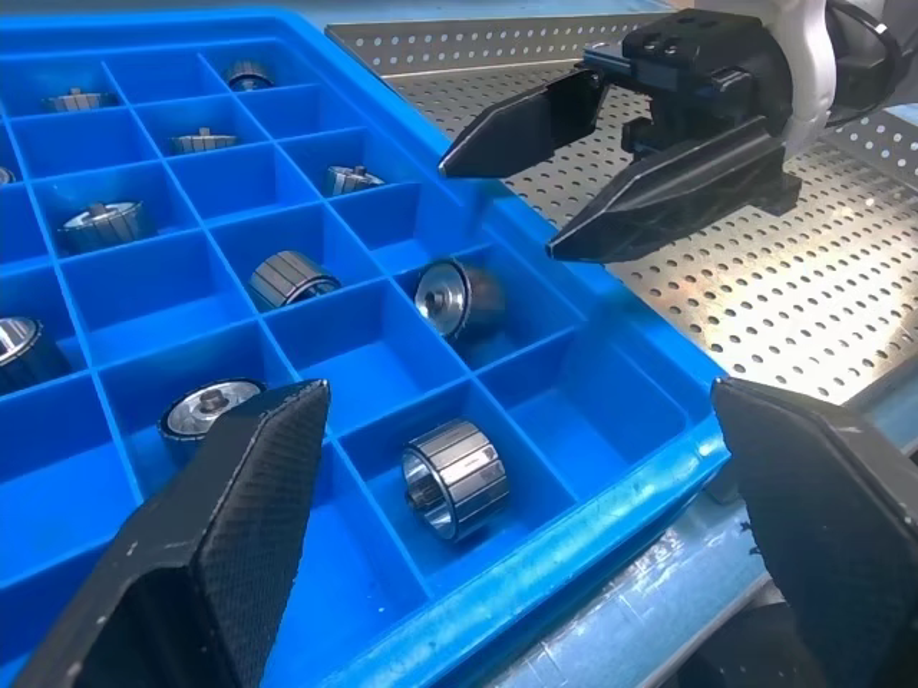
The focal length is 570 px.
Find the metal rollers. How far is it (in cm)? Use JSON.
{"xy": [455, 482], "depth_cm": 17.6}
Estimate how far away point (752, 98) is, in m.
0.18
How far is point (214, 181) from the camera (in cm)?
27.2
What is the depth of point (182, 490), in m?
0.07
